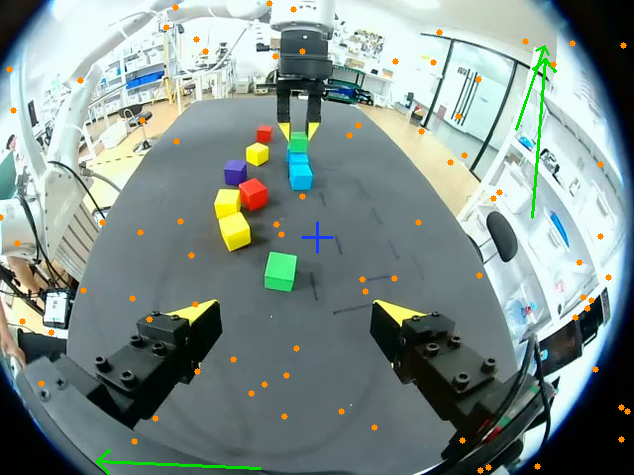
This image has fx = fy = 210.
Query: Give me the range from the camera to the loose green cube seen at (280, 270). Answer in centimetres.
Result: 20.7
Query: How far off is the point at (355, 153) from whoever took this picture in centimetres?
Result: 46.3
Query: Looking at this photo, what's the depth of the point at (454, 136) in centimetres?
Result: 291.2
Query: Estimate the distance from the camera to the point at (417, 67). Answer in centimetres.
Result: 299.1
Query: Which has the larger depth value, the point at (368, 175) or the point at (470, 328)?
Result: point at (368, 175)
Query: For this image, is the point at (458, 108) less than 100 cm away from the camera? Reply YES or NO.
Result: NO
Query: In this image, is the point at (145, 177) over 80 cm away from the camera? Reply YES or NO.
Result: NO
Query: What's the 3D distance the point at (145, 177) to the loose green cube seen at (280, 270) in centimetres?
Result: 34.6
